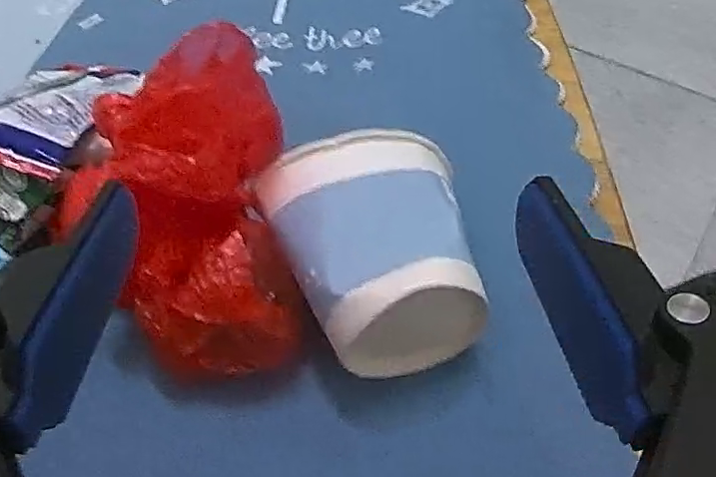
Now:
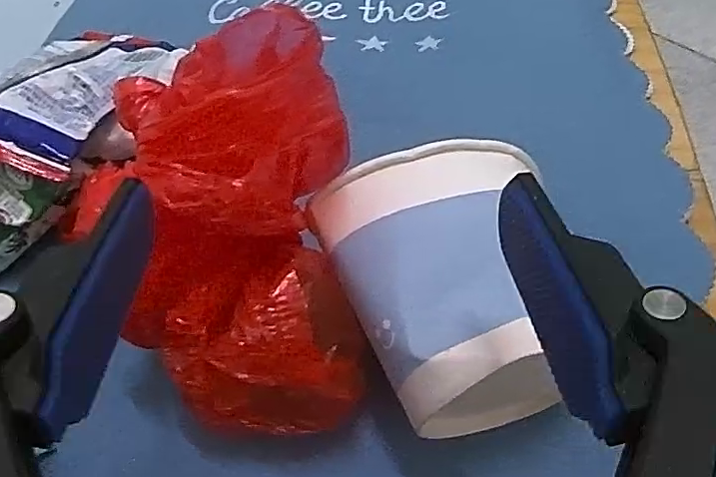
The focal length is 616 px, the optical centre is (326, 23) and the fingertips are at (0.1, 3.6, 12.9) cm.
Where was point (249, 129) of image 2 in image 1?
[200, 118]
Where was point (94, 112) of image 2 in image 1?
[77, 125]
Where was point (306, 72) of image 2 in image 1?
[244, 74]
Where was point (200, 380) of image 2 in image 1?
[164, 324]
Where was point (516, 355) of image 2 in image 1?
[414, 288]
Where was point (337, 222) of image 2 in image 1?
[274, 196]
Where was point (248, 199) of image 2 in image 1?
[200, 172]
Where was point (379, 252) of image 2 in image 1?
[308, 219]
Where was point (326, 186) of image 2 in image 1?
[265, 168]
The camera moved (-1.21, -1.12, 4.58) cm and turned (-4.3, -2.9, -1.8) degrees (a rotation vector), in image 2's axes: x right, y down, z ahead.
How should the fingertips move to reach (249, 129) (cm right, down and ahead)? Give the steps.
Same point in image 1: (200, 118)
Lens distortion: small
With the camera's turn undone = (200, 118) rotated by (4.3, 2.9, 1.8) degrees = (231, 67)
Parallax in y = 67 − 129 = -62 px
Pixels from centre = 67 − 23 = 44 px
Depth = (focal length × move down − pixels from centre × move ahead) ÷ parallax = (616 × (-1.12) − 44 × 4.58) ÷ (-62) = (-689.92 − 201.52) ÷ (-62) = -891.44 ÷ (-62) = 14.4 cm
Right of the camera = (x − centre x) × depth ÷ focal length = (249 − 326) × 14.4 ÷ 616 = -1.8 cm
Down from the camera = (y − centre y) × depth ÷ focal length = (129 − 23) × 14.4 ÷ 616 = 2.5 cm
Offset = (right, down, depth) − fingertips = (-1.8, 2.5, 14.4) − (0.1, 3.6, 12.9) = (-1.9, -1.1, 1.5) cm
Is that point where the fingertips would close? no
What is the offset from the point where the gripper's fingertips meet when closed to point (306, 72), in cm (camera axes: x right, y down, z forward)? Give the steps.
Same point in image 1: (244, 74)
Lens distortion: small
With the camera's turn undone = (244, 74) rotated by (4.3, 2.9, 1.8) degrees = (275, 25)
Parallax in y = 25 − 72 = -47 px
Pixels from centre = 25 − 23 = 2 px
Depth = (focal length × move down − pixels from centre × move ahead) ÷ parallax = (616 × (-1.12) − 2 × 4.58) ÷ (-47) = (-689.92 − 9.16) ÷ (-47) = -699.08 ÷ (-47) = 14.9 cm
Right of the camera = (x − centre x) × depth ÷ focal length = (306 − 326) × 14.9 ÷ 616 = -0.5 cm
Down from the camera = (y − centre y) × depth ÷ focal length = (72 − 23) × 14.9 ÷ 616 = 1.2 cm
Offset = (right, down, depth) − fingertips = (-0.5, 1.2, 14.9) − (0.1, 3.6, 12.9) = (-0.6, -2.4, 2.0) cm
Is that point where the fingertips would close? no
